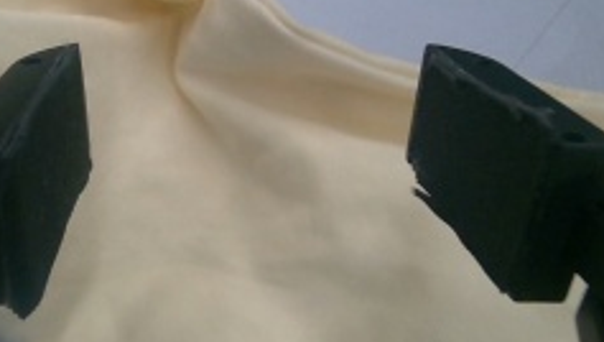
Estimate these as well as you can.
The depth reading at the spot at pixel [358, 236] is 0.19 m.
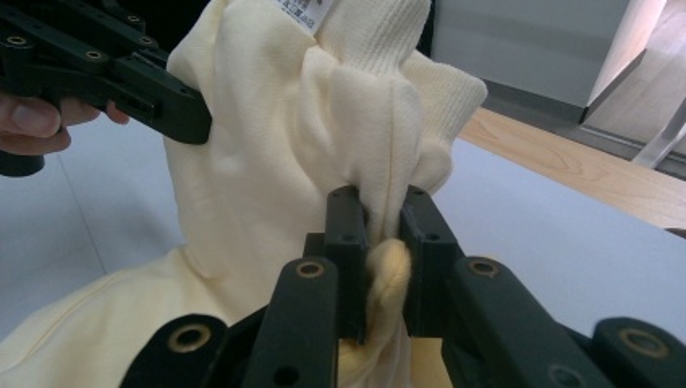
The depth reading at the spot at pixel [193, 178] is 0.17 m.
